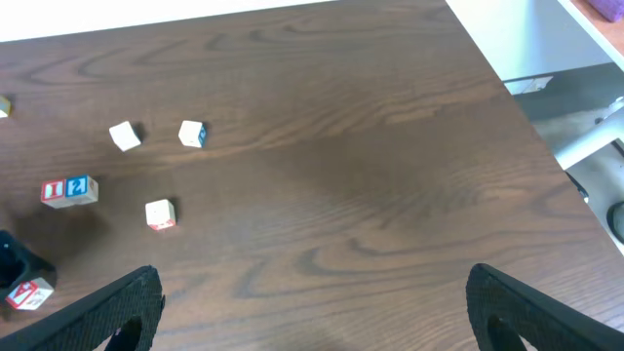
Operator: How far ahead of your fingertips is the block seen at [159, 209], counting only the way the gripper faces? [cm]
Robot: 30.7 cm
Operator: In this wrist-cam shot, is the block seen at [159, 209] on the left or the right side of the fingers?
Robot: left
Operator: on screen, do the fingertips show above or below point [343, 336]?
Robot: above
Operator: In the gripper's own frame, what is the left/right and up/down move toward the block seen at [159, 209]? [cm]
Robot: left by 21.2 cm / down by 15.7 cm
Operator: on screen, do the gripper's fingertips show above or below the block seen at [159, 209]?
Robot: below
